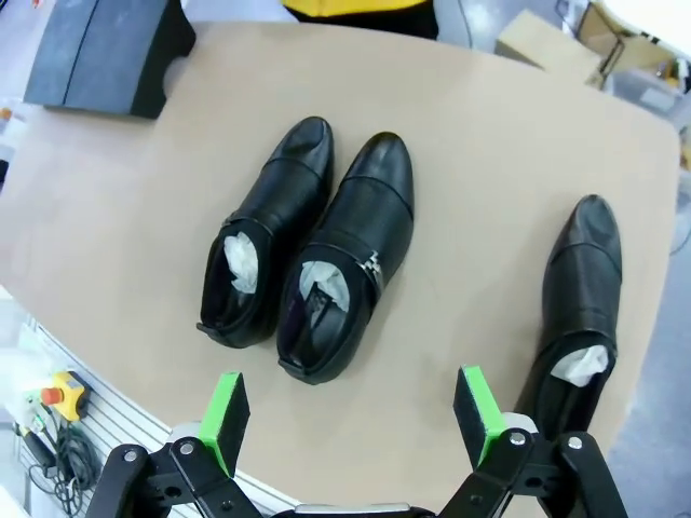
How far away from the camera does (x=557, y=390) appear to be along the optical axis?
0.965 ft

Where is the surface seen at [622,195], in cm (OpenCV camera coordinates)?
(31.7, -8.3, 36.5)

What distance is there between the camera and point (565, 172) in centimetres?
38.6

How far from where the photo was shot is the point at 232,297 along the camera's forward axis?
370 millimetres

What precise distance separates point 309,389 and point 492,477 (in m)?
0.359

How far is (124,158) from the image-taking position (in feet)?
1.770

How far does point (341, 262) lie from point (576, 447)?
26.4 centimetres

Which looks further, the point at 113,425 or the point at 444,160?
the point at 113,425

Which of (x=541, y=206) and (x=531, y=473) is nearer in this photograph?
(x=531, y=473)

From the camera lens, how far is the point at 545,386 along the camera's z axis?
293 mm

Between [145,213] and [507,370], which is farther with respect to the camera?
[145,213]

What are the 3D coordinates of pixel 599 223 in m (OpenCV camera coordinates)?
(0.260, -0.045, 0.340)

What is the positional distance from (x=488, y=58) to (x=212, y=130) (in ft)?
1.250

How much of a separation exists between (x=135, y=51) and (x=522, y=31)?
47.97 inches

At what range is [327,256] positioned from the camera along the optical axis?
33.7cm

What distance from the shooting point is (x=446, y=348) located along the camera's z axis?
395 mm

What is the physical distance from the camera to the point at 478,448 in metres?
0.102

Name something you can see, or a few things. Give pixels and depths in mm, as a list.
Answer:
- single shoe [574, 297]: 311 mm
